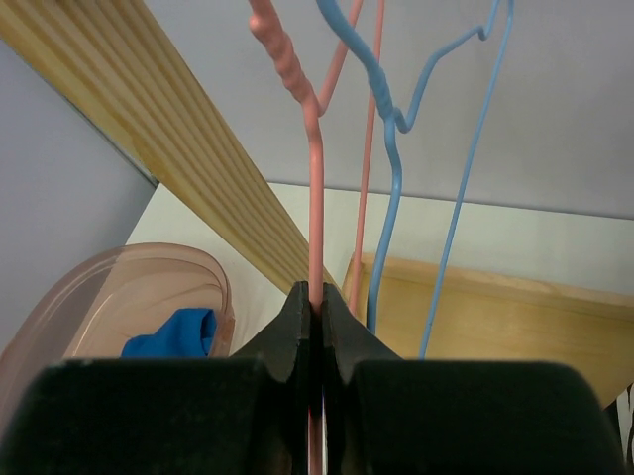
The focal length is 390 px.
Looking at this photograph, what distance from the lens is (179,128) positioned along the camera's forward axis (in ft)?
0.578

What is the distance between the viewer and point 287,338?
0.091m

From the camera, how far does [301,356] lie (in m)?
0.081

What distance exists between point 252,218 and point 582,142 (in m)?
0.454

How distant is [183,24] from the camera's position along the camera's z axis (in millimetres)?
495

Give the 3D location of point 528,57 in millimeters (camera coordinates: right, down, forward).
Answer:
(219, -194, 405)

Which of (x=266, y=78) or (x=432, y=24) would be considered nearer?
(x=432, y=24)

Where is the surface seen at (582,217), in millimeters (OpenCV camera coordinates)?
(410, -38, 600)

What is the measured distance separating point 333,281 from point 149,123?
0.306m

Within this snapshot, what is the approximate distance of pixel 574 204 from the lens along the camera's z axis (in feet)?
1.944

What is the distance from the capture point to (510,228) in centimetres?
62.1

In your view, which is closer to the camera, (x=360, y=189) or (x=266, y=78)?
(x=266, y=78)

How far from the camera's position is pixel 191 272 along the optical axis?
656 mm

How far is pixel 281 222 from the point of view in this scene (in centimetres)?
28.8

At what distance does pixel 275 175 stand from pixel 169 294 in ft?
0.975

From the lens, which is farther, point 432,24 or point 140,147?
point 432,24

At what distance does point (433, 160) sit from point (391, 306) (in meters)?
0.232
